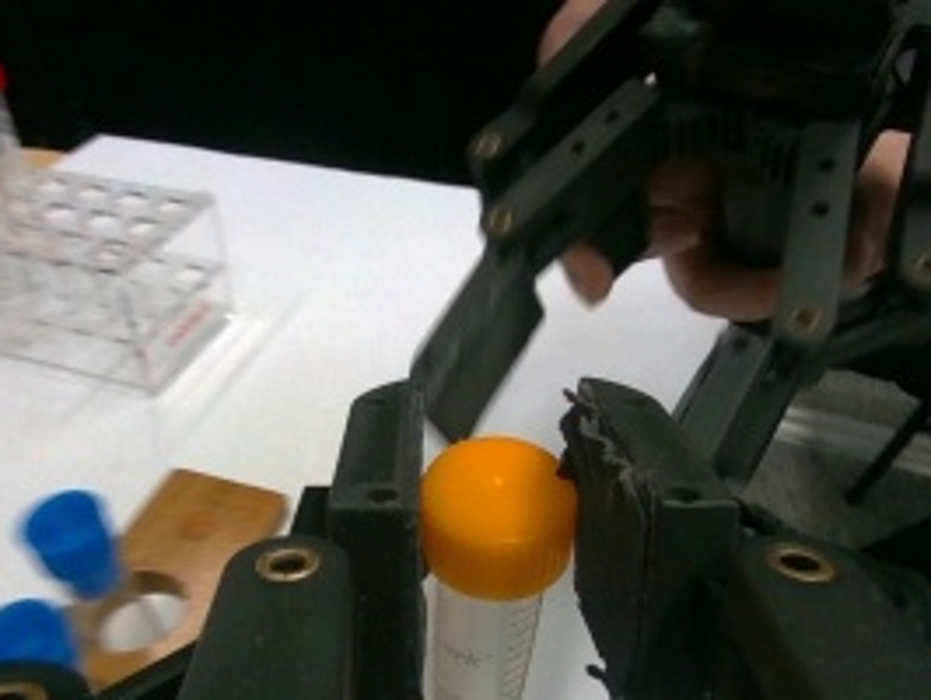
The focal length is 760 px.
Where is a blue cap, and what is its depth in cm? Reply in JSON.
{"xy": [68, 533], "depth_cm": 14.8}
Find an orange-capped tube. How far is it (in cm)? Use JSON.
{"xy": [495, 495], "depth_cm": 9.0}
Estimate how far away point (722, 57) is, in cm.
16.0
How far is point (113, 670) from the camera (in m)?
0.17
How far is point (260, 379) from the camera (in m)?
0.38
